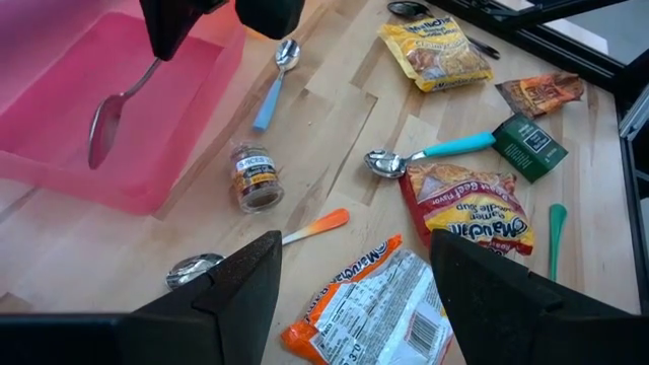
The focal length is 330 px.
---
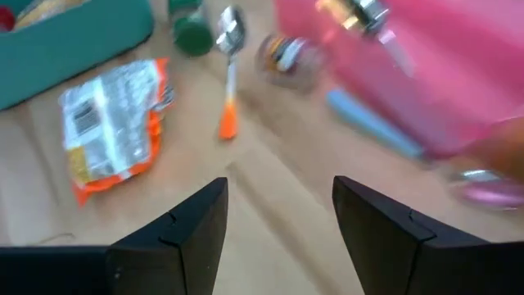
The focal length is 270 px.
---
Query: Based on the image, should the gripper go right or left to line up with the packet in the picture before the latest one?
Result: right
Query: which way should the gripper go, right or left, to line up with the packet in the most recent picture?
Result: left
